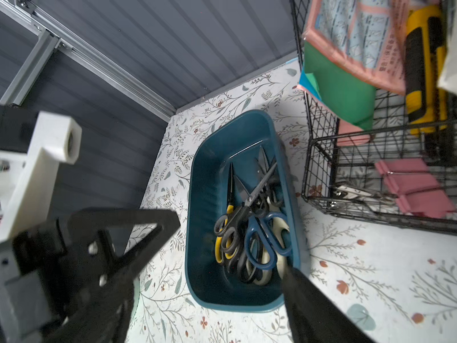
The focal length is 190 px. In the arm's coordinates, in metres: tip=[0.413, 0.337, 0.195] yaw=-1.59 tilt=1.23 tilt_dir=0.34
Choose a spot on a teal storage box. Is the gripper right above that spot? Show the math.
Teal storage box: at (218, 291)
Where the gripper would land: (331, 297)
Offset right in the image ≈ -0.140 m
Offset up in the image ≈ 0.010 m
Image right, in the arm's axes = (cos(yaw), sin(yaw)) = (cos(-1.59), sin(-1.59)) = (-0.019, -1.000)
Image up, in the arm's axes = (-sin(yaw), cos(yaw)) = (1.000, -0.019)
Move = offset right × image right + offset up × image up = -0.140 × (-0.019, -1.000) + 0.010 × (1.000, -0.019) = (0.013, 0.140) m
Target = tip + move = (0.413, 0.337) + (0.013, 0.140) = (0.426, 0.477) m
Length of the move = √(0.013² + 0.140²) = 0.141 m
Lined up (within 0.02 m)? 0.141 ≥ 0.02, so no
